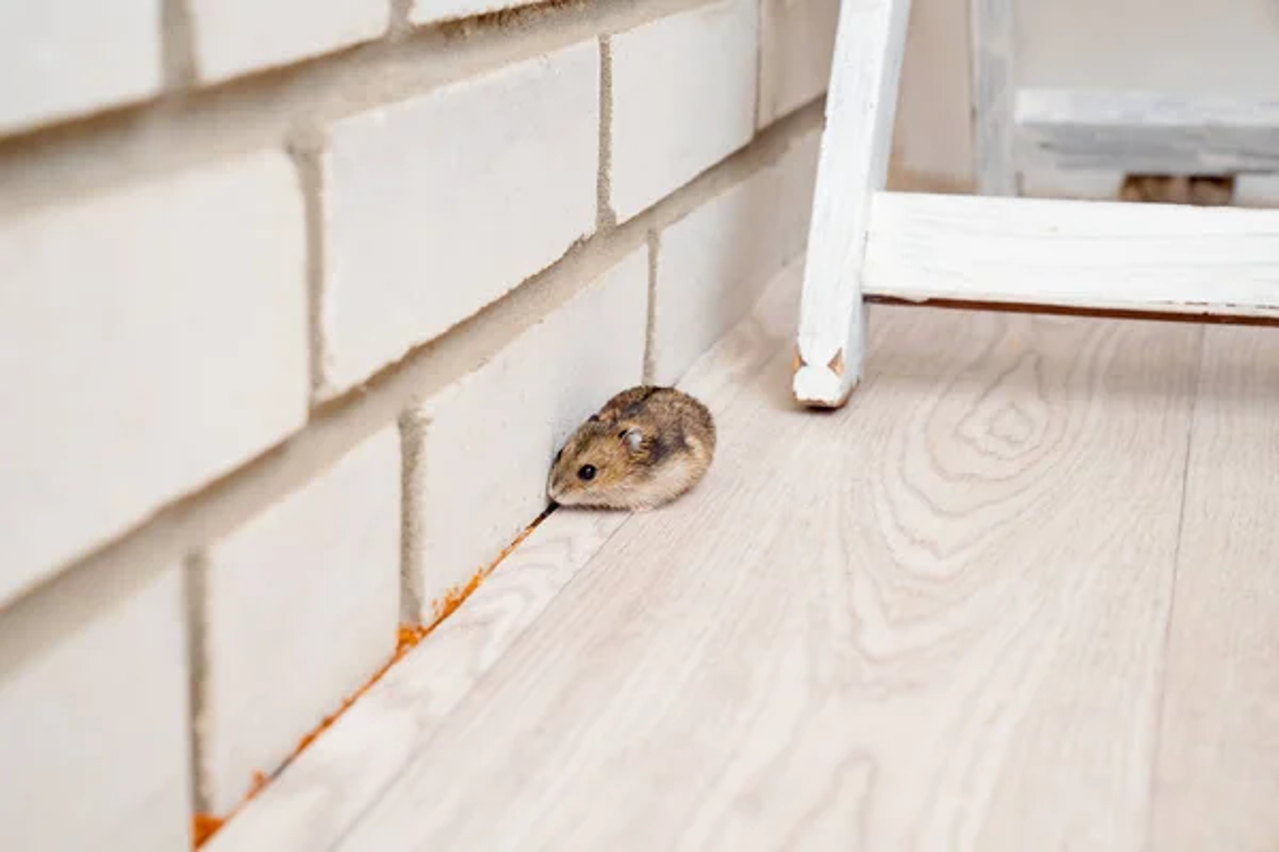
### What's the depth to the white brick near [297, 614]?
73 cm

